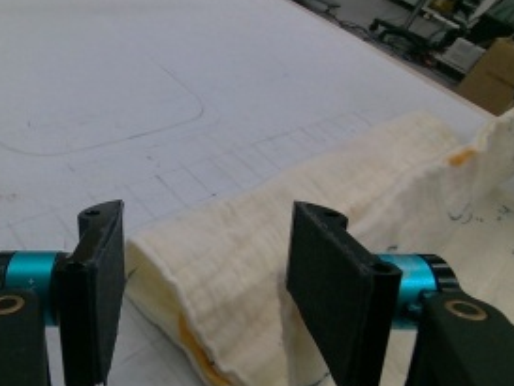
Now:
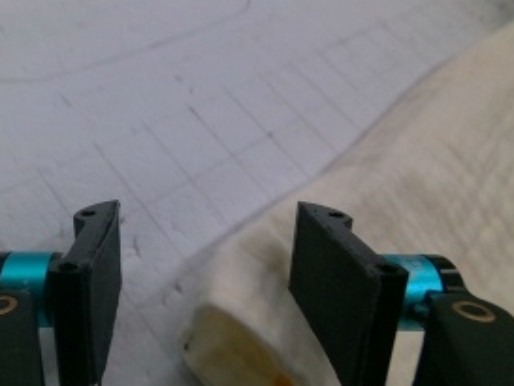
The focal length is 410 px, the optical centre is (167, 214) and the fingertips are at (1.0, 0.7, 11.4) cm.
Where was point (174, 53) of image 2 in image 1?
[146, 142]
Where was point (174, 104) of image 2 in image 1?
[145, 173]
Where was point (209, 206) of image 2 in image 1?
[170, 236]
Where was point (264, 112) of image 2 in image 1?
[210, 180]
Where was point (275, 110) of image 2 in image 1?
[218, 179]
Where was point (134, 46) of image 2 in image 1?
[119, 137]
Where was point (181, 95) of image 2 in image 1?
[151, 167]
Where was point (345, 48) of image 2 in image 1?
[272, 143]
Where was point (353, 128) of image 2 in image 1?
[276, 193]
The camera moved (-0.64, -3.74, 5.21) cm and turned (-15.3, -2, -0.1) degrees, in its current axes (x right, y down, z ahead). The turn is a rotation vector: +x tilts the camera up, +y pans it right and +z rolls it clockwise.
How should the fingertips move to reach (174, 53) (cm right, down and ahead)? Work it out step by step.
Match in image 1: (146, 142)
Lens distortion: small
Without the rotation = (146, 142) rotated by (15.3, 2, 0.1) degrees = (159, 21)
Parallax in y = 21 - 53 = -32 px
Pixels from centre = 21 - 214 = -193 px
Depth = (focal length · move down - pixels from centre · move ahead) / parallax = (410 · (-3.74) - (-193) · 5.21) / (-32) = (-1533.4 - (-1005.53)) / (-32) = -527.87 / (-32) = 16.5 cm
Right of the camera = (x - centre x) · depth / focal length = (174 - 167) · 16.5 / 410 = 0.3 cm
Down from the camera = (y - centre y) · depth / focal length = (53 - 214) · 16.5 / 410 = -6.5 cm
Offset = (right, down, depth) - fingertips = (0.3, -6.5, 16.5) - (1.0, 0.7, 11.4) = (-0.7, -7.2, 5.1) cm
Would closing now pinch that exact spot? no
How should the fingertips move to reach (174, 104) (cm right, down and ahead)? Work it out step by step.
Match in image 1: (145, 173)
Lens distortion: small
Without the rotation = (145, 173) rotated by (15.3, 2, 0.1) degrees = (159, 57)
Parallax in y = 57 - 104 = -47 px
Pixels from centre = 57 - 214 = -157 px
Depth = (focal length · move down - pixels from centre · move ahead) / parallax = (410 · (-3.74) - (-157) · 5.21) / (-47) = (-1533.4 - (-817.97)) / (-47) = -715.43 / (-47) = 15.2 cm
Right of the camera = (x - centre x) · depth / focal length = (174 - 167) · 15.2 / 410 = 0.3 cm
Down from the camera = (y - centre y) · depth / focal length = (104 - 214) · 15.2 / 410 = -4.1 cm
Offset = (right, down, depth) - fingertips = (0.3, -4.1, 15.2) - (1.0, 0.7, 11.4) = (-0.7, -4.8, 3.8) cm
Would closing now pinch that exact spot? no
